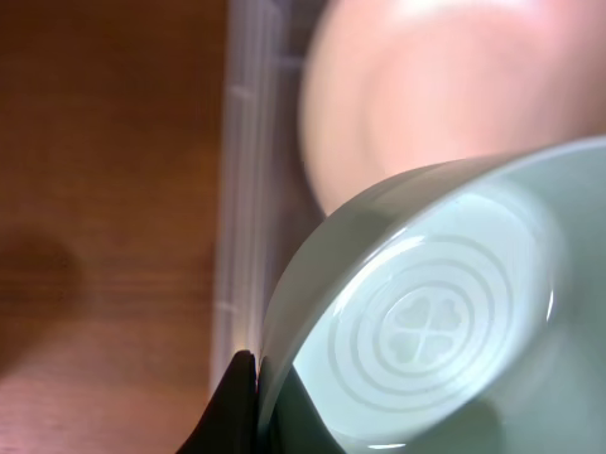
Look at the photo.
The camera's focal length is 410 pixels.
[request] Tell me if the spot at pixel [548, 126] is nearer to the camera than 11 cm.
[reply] No.
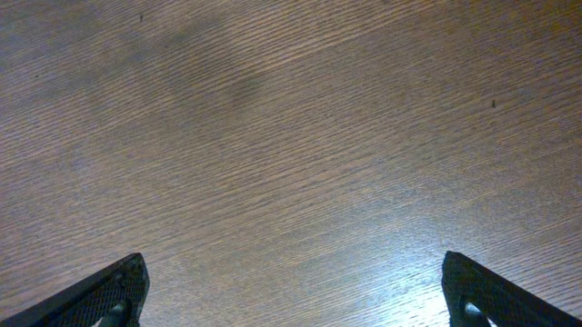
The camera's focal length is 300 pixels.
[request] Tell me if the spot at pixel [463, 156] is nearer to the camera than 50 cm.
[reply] Yes.
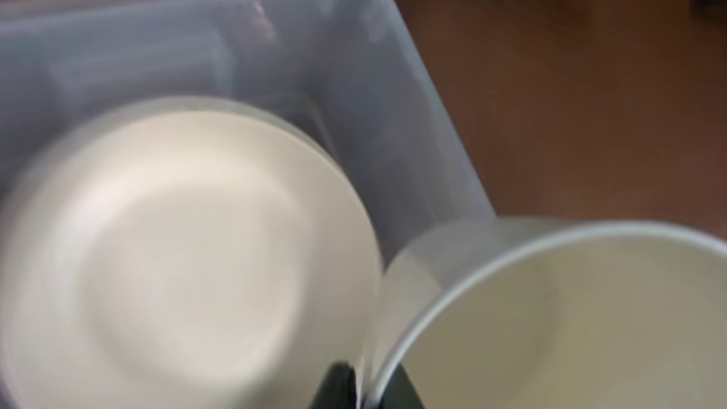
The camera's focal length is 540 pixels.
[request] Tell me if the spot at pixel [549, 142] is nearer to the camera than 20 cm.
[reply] No.
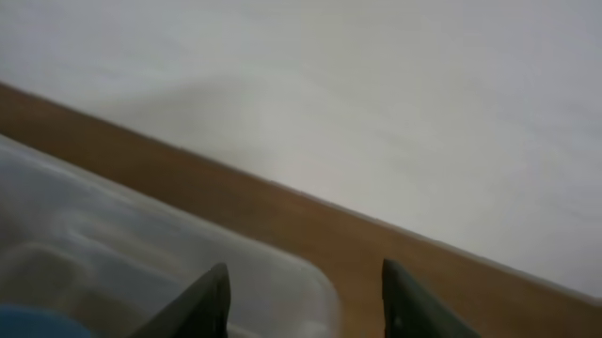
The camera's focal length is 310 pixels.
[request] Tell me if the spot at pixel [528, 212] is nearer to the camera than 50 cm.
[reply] Yes.
